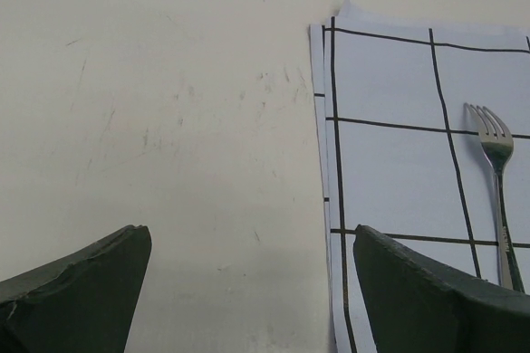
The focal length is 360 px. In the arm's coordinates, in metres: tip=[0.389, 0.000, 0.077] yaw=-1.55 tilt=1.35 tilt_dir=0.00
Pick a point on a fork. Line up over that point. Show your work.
Fork: pixel (496, 140)
Where the gripper would land: (240, 269)
Gap right in the image ≈ 0.172 m
Gap up in the image ≈ 0.088 m
Image right, in the arm's axes = (cos(yaw), sin(yaw)) = (cos(-1.55), sin(-1.55)) = (0.021, -1.000)
Image up, in the arm's axes = (-sin(yaw), cos(yaw)) = (1.000, 0.021)
Move = gap right × image right + gap up × image up = 0.172 × (0.021, -1.000) + 0.088 × (1.000, 0.021) = (0.092, -0.170) m
Goal = tip + move = (0.389, 0.000) + (0.092, -0.170) = (0.481, -0.170) m
Distance to move = √(0.092² + (-0.170)²) = 0.193 m
Already lined up (within 0.02 m)? 0.193 ≥ 0.02, so no
